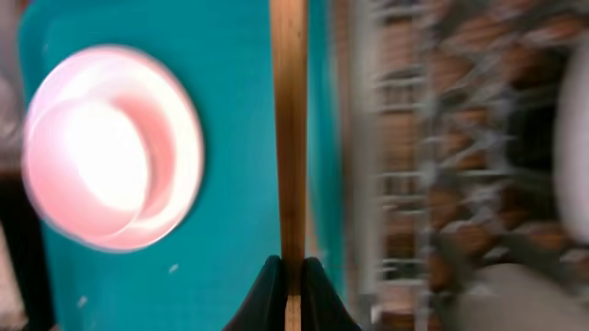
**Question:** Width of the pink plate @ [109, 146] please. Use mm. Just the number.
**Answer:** 162

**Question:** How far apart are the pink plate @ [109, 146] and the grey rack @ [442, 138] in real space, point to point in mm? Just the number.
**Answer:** 290

